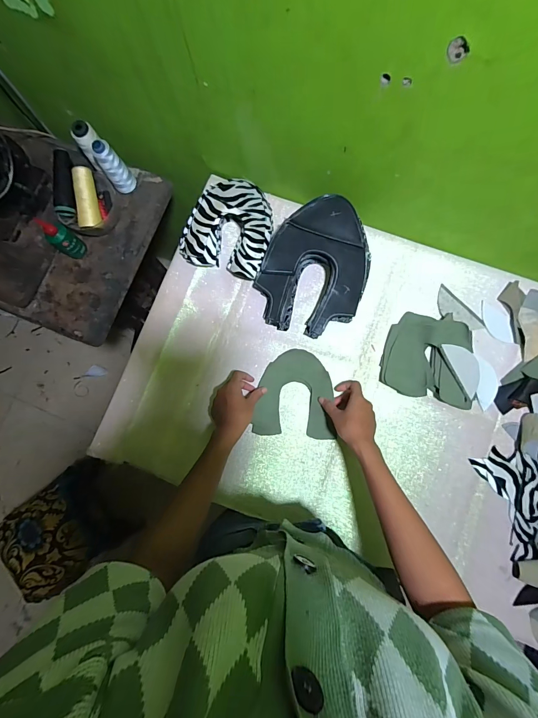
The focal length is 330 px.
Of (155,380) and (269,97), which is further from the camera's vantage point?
(155,380)

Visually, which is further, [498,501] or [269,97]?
[498,501]

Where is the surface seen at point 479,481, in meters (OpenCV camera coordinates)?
(0.376, 0.217, 0.594)

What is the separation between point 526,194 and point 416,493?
49.8 cm

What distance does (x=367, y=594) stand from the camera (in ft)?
0.90

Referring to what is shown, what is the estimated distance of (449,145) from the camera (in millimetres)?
436

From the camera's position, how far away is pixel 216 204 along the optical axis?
0.62m

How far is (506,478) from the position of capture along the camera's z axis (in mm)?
586

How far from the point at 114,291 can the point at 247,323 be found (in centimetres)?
29.0

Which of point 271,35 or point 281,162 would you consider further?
point 281,162

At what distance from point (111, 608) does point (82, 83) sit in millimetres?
823

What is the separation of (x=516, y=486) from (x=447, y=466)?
11.3 centimetres

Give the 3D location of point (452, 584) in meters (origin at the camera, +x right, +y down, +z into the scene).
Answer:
(0.205, 0.252, 0.373)

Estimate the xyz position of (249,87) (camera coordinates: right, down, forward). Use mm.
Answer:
(-27, -386, 474)

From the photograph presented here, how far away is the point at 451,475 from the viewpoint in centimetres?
60.2

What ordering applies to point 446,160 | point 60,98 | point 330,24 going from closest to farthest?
point 330,24 → point 446,160 → point 60,98

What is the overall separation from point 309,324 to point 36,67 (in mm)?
703

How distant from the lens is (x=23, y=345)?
1.53m

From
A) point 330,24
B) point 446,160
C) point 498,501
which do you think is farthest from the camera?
point 498,501

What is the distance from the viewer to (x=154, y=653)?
21.1 cm

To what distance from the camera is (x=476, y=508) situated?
1.938 ft

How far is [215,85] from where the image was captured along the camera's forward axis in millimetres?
498

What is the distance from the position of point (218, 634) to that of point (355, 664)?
0.09 m
